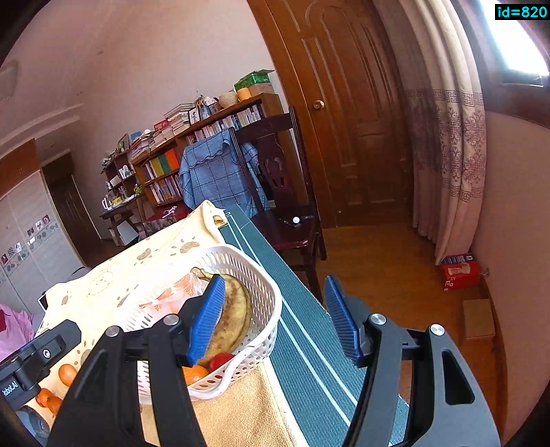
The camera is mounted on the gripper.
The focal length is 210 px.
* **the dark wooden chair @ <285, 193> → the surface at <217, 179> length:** 45 centimetres
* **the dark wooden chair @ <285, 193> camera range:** 125 centimetres
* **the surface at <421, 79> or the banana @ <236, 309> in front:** the banana @ <236, 309>
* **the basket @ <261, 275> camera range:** 18 centimetres
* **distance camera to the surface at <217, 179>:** 133 centimetres
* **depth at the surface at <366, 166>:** 131 centimetres
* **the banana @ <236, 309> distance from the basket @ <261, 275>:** 5 centimetres
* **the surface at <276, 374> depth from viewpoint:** 16 centimetres
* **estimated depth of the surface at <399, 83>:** 92 centimetres
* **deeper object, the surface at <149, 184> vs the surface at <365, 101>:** the surface at <149, 184>
